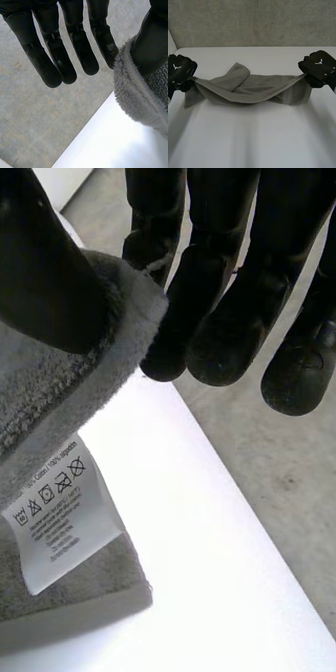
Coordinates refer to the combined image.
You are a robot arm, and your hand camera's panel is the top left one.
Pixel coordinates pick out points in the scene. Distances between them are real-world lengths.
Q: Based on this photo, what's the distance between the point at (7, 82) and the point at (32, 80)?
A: It comes to 100 mm.
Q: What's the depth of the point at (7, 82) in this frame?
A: The camera is 603 mm from the point at (7, 82).
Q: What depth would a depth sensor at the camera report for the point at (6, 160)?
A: 575 mm or so.
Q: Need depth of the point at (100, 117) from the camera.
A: That's 586 mm.
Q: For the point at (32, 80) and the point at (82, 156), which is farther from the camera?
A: The point at (32, 80), I'd say.
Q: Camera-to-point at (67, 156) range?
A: Around 554 mm.
